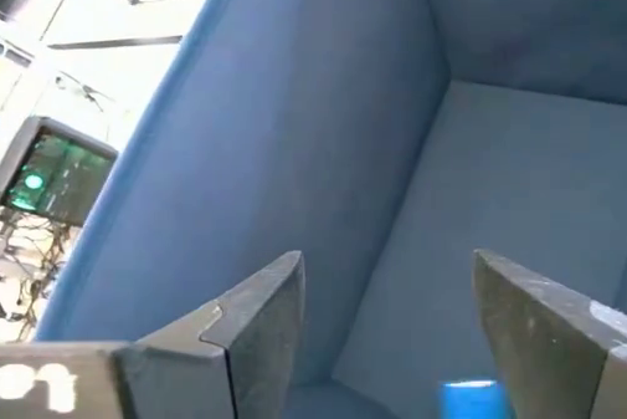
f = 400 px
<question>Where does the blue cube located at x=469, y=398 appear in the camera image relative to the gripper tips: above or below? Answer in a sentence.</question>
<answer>The blue cube located at x=469, y=398 appears below the gripper tips in the camera image.</answer>
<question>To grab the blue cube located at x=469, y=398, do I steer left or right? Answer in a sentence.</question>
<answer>Pretty sure it's right.</answer>
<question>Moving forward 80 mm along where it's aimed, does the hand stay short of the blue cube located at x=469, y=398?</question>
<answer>yes</answer>
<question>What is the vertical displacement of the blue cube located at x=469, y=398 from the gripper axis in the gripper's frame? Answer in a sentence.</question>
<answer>Move 187 mm down.</answer>
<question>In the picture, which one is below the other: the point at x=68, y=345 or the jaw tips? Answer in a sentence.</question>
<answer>The point at x=68, y=345 appears below the jaw tips in the picture.</answer>
